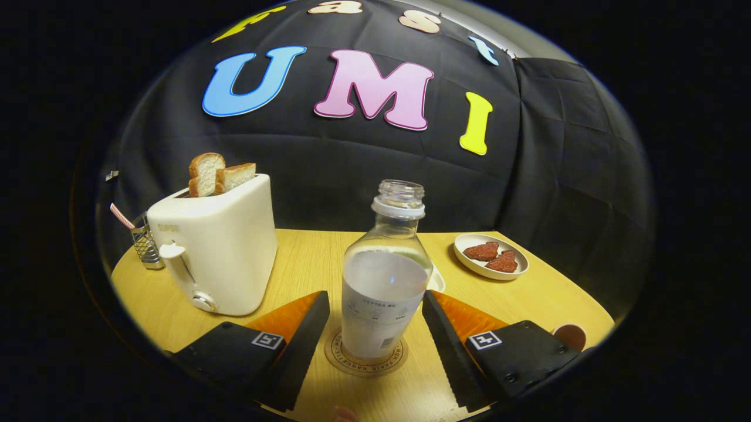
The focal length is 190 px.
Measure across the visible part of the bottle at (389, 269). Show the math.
Real size ≈ 5.3 cm
Opposite edges: (344, 269), (432, 270)
Size in the image = √((432 - 344)² + (270 - 269)²) = 88 px
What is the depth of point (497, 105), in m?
0.597
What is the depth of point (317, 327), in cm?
10.3
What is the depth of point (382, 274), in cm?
10.2
